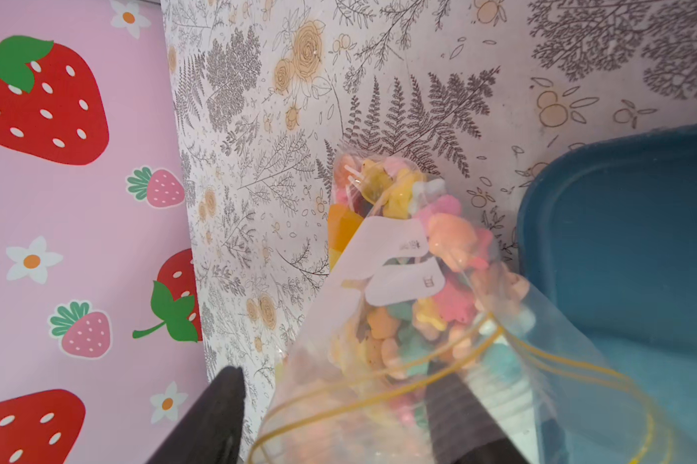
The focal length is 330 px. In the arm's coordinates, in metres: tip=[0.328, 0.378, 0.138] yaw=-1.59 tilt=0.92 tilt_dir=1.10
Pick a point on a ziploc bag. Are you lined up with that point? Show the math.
Ziploc bag: at (361, 456)
Where the gripper would land, going straight down: (516, 285)
Offset right in the picture ≈ 0.024 m (measured parallel to the ground, though from here the point appears left of the landing spot)
Offset up in the picture ≈ 0.003 m
Picture right, in the arm's axes = (cos(yaw), sin(yaw)) = (cos(-1.59), sin(-1.59)) = (-0.019, -1.000)
Picture up, in the arm's axes = (-sin(yaw), cos(yaw)) = (1.000, -0.019)
Move = offset right * picture right + offset up * picture up = 0.024 * (-0.019, -1.000) + 0.003 * (1.000, -0.019) = (0.003, -0.024) m
New position = tip + move = (0.328, 0.378) + (0.003, -0.024) = (0.331, 0.354) m
Length of the move = sqrt(0.003^2 + (-0.024)^2) = 0.024 m
Lined up (within 0.02 m)? 0.024 >= 0.02, so no
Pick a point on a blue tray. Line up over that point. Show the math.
Blue tray: at (668, 222)
Where the gripper would land, going straight down: (516, 285)
Offset right in the picture ≈ 0.054 m
Offset up in the picture ≈ 0.039 m
Picture right, in the arm's axes = (cos(yaw), sin(yaw)) = (cos(-1.59), sin(-1.59)) = (-0.019, -1.000)
Picture up, in the arm's axes = (-sin(yaw), cos(yaw)) = (1.000, -0.019)
Move = offset right * picture right + offset up * picture up = 0.054 * (-0.019, -1.000) + 0.039 * (1.000, -0.019) = (0.038, -0.055) m
New position = tip + move = (0.328, 0.378) + (0.038, -0.055) = (0.366, 0.323) m
Length of the move = sqrt(0.038^2 + (-0.055)^2) = 0.067 m
Lined up before the move (within 0.02 m)? 0.067 >= 0.02, so no
